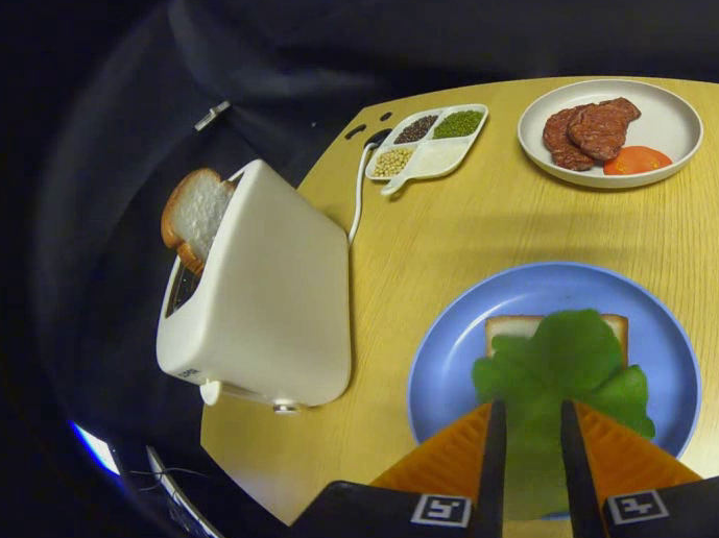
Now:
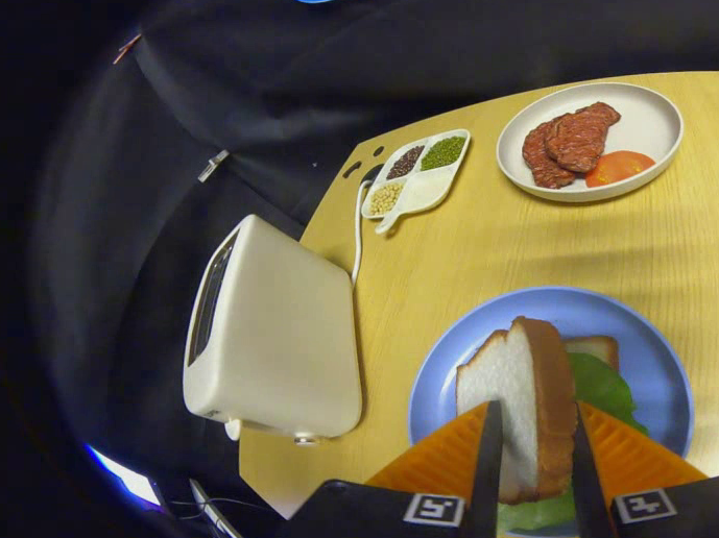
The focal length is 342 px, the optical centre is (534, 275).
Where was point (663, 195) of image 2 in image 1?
[676, 192]
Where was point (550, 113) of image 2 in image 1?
[573, 100]
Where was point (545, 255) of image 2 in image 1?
[558, 235]
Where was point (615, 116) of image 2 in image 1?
[636, 113]
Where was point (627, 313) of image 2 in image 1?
[643, 294]
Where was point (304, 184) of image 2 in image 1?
[300, 142]
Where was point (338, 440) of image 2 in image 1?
[320, 410]
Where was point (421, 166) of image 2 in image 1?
[433, 134]
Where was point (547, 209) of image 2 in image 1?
[563, 190]
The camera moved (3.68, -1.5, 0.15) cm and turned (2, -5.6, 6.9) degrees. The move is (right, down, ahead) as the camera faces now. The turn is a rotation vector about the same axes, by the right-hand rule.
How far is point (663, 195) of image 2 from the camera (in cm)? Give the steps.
Same point in image 1: (676, 192)
Lens distortion: too large to triangulate
Depth by eye: about 28.8 cm
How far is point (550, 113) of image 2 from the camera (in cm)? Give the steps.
Same point in image 1: (573, 100)
Lens distortion: too large to triangulate
Depth by eye: about 38.7 cm
